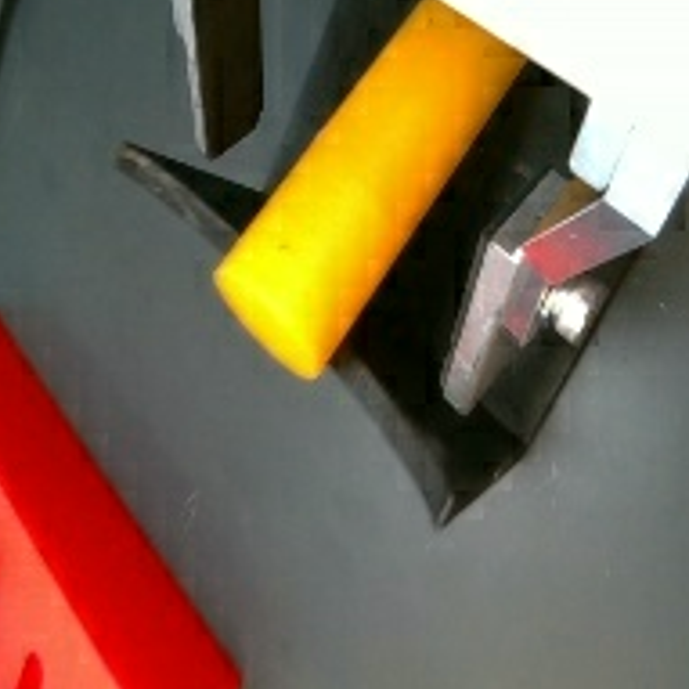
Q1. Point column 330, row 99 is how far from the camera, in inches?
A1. It's about 8.1 in away.

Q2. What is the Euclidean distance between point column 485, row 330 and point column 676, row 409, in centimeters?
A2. I'd say 7.6 cm.

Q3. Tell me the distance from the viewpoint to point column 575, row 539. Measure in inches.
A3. Maybe 6.9 in.

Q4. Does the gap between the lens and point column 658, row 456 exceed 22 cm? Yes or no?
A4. no

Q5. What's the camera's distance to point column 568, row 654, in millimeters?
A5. Approximately 175 mm.

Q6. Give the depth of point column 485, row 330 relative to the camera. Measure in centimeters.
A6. Somewhere near 12.1 cm.

